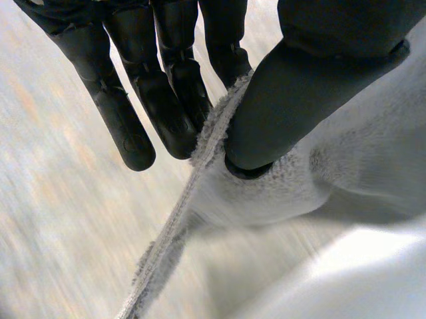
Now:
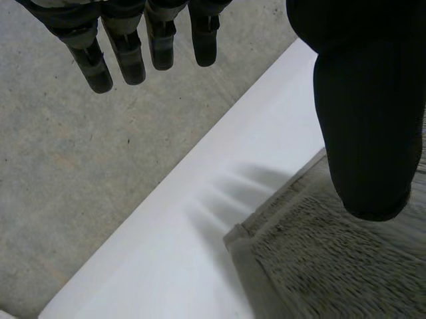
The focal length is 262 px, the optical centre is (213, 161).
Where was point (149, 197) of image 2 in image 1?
out of view
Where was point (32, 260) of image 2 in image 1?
out of view
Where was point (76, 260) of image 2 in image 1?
out of view
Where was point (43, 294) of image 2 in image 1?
out of view
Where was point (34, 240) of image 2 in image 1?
out of view
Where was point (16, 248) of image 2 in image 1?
out of view
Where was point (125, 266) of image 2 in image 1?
out of view
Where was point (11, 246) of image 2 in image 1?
out of view
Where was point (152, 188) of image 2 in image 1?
out of view
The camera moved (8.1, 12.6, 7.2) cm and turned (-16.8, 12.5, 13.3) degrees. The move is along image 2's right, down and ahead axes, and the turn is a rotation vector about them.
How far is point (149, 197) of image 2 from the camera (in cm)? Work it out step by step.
In image 1: out of view, so can't triangulate
Depth: about 50.3 cm
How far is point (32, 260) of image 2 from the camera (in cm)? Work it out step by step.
In image 1: out of view, so can't triangulate
Depth: about 46.3 cm
